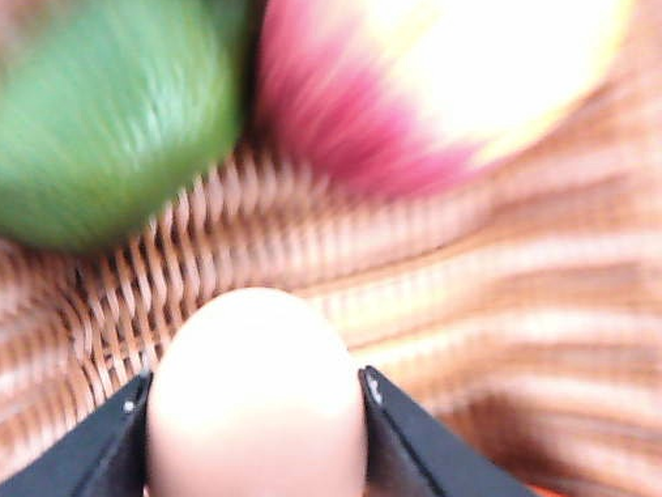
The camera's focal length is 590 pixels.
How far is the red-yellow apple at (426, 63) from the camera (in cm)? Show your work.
Actual span ≈ 7.8 cm
Opposite edges: (260, 63), (610, 63)
Span in pixels = 610 − 260 = 350 px
Distance = focal length × actual span ÷ span in pixels = 590 × 7.8 ÷ 350 = 13.1 cm
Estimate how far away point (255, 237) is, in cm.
19.1
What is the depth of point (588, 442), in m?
0.171
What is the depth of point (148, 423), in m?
0.107
